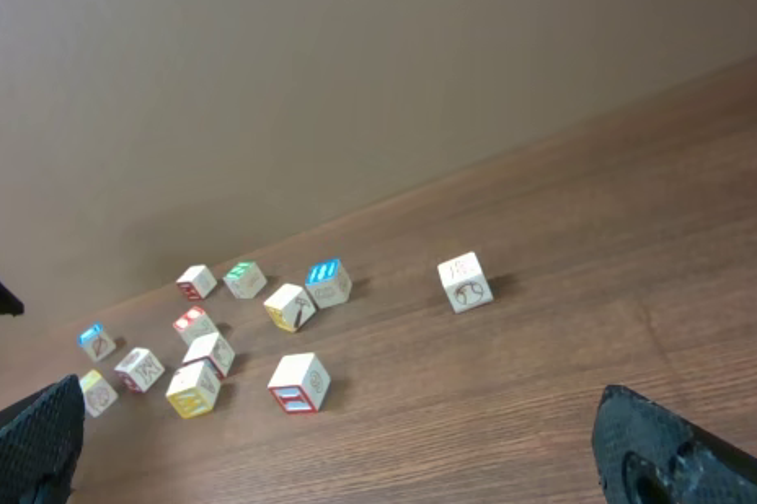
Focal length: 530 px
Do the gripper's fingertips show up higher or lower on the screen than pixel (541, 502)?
higher

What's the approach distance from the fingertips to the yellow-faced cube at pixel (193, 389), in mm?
255

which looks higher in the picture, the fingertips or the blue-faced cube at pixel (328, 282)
the blue-faced cube at pixel (328, 282)

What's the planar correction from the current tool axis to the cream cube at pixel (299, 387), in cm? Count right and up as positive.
-2.9, -18.8

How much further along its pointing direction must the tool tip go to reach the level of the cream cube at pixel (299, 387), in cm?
21.1

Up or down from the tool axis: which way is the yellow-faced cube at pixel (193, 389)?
down

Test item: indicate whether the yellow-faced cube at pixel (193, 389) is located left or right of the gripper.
left

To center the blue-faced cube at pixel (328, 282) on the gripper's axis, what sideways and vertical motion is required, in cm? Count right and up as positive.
-1.2, -18.0

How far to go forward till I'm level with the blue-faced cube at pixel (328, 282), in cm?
33.4

